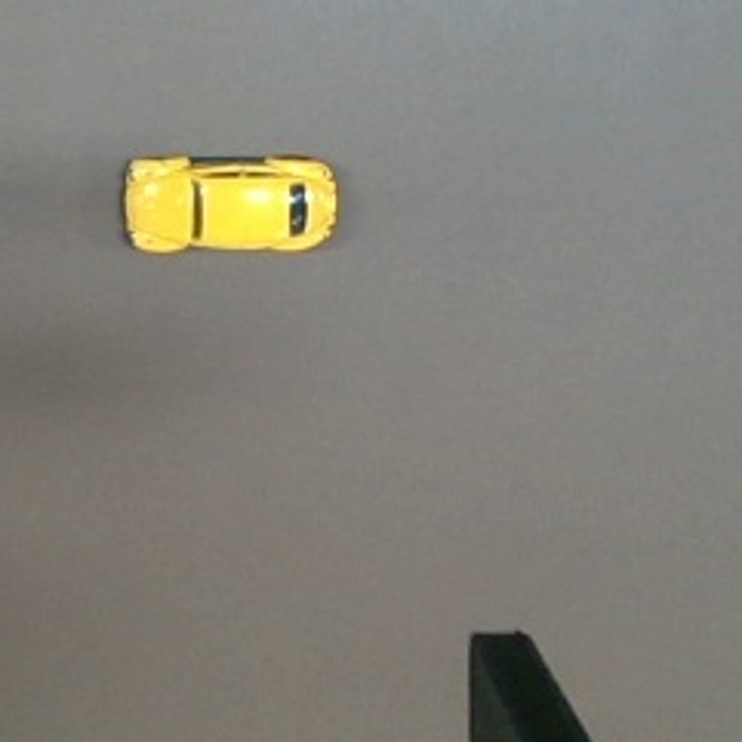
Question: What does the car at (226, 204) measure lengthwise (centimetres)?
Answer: ~10.5 cm.

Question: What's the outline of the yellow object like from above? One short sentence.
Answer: It's a long rounded rectangle.

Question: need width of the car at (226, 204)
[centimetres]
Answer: ~4.4 cm.

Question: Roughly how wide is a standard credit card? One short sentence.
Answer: A standard credit card is about 8.6 cm wide along its long side.

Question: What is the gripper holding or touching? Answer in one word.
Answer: Nothing

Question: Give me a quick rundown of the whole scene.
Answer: A yellow toy car sits on a plain grey surface in the upper left, seen from above. A dark, angular piece, likely part of the gripper, pokes in from the bottom edge. The rest of the surface is empty.

